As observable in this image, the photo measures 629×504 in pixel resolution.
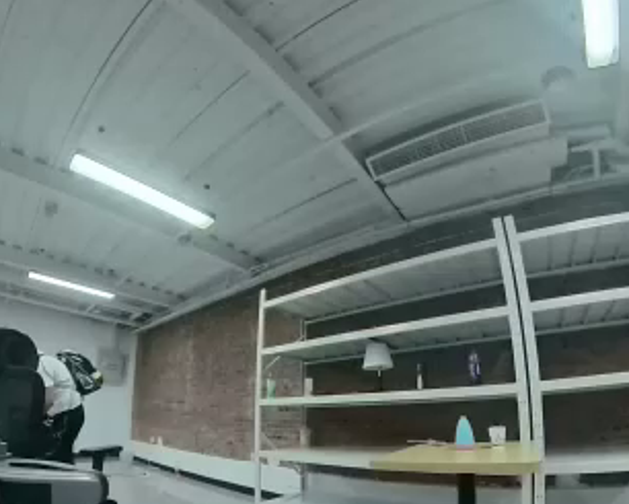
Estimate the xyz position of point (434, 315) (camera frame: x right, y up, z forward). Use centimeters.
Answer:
(96.5, -47.7, 235.0)

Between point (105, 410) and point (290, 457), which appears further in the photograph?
point (105, 410)

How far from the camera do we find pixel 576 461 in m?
0.933

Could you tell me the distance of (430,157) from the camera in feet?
7.024

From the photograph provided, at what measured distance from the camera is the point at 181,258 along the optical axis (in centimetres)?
404.7

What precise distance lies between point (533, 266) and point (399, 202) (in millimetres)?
1157

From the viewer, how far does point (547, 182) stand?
6.936 feet

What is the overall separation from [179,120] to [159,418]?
4.378 meters

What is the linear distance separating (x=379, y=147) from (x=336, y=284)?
1147mm

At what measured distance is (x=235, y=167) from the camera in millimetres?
2726

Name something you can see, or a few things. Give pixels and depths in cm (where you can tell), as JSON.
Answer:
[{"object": "table", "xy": [455, 457]}, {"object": "white cup", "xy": [500, 435], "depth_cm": 95.1}]

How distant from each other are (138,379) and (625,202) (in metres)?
7.245

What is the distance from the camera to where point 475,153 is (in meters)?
2.118

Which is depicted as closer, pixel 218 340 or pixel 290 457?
pixel 290 457

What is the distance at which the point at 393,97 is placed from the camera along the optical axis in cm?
214.2

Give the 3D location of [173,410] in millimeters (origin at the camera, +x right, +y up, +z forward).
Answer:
(-2216, -2244, 4119)

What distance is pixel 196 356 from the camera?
4.192 meters

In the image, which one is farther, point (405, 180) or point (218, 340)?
point (218, 340)
